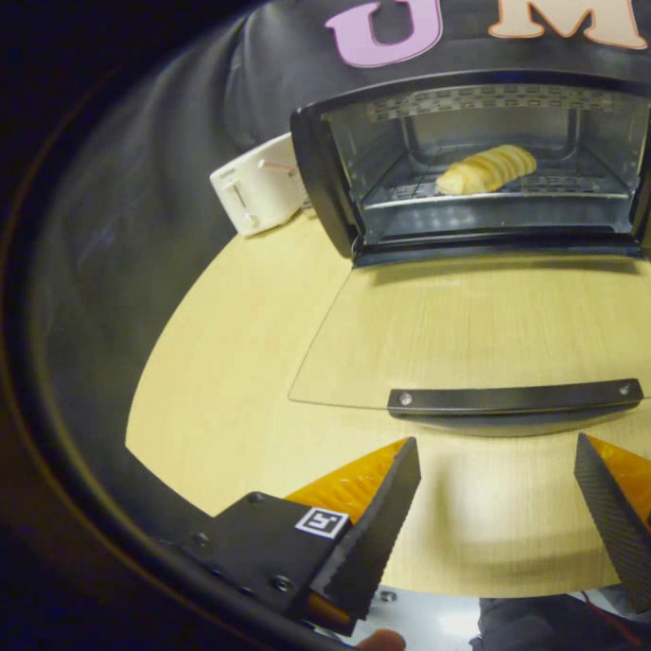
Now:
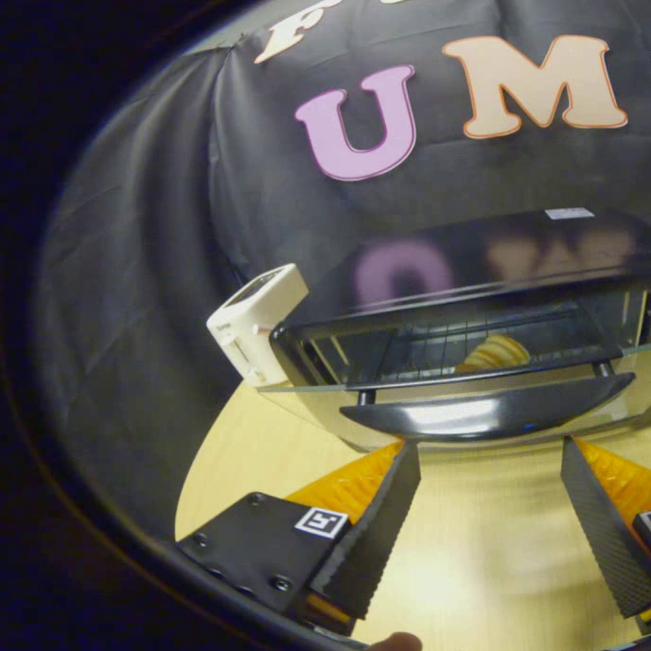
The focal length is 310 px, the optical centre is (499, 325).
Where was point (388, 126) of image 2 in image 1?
[416, 26]
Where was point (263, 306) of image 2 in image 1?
[271, 151]
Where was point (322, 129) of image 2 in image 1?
[350, 31]
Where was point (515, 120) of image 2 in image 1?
[538, 28]
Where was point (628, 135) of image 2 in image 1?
[646, 57]
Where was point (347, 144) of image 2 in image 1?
[373, 40]
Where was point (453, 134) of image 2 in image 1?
[478, 33]
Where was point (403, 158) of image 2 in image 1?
[427, 49]
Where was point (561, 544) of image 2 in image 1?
[561, 361]
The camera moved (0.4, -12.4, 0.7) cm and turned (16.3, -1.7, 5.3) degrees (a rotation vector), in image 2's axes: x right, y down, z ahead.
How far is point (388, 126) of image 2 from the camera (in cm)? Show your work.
In image 1: (416, 26)
Lens distortion: too large to triangulate
Estimated depth: about 48.5 cm
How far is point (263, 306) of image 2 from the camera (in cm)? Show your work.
In image 1: (271, 151)
Lens distortion: too large to triangulate
Estimated depth: about 36.3 cm
